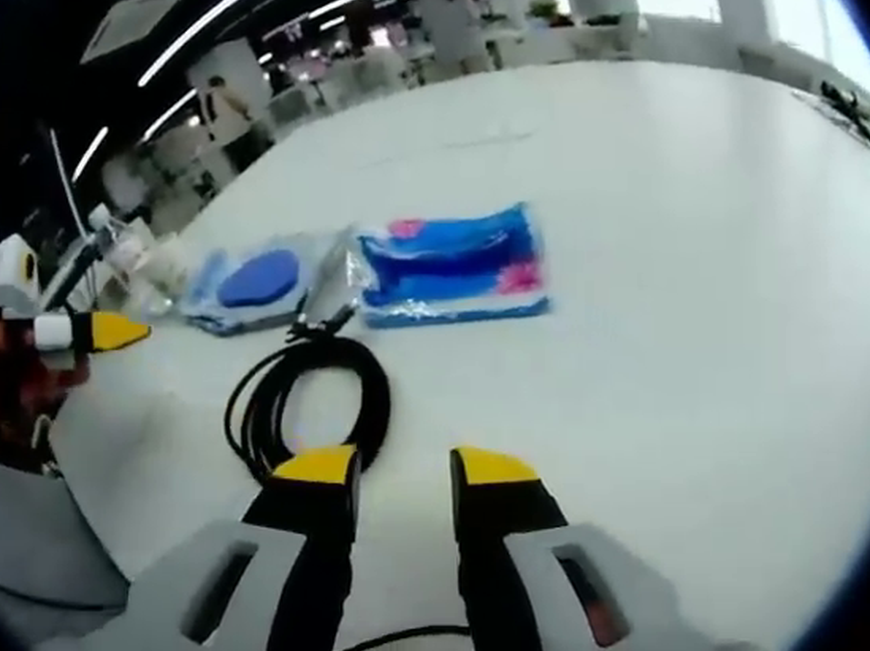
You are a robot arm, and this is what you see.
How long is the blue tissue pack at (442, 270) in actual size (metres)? 0.138 metres
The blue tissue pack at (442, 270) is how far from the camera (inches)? 9.2 inches
